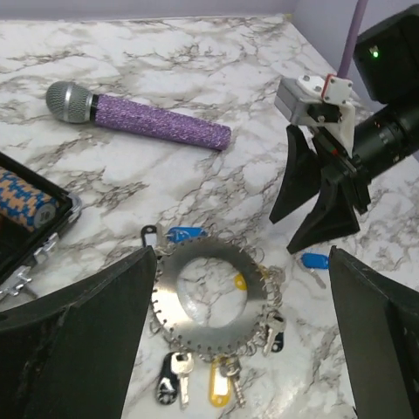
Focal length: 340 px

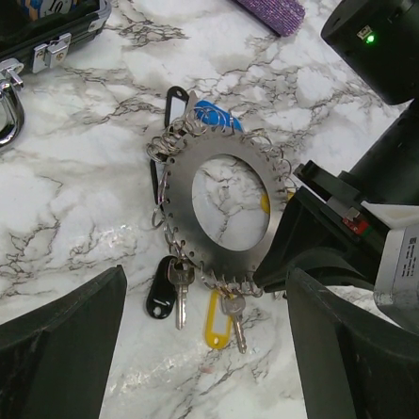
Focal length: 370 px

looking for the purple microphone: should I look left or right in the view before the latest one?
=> left
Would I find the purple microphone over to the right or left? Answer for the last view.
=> right
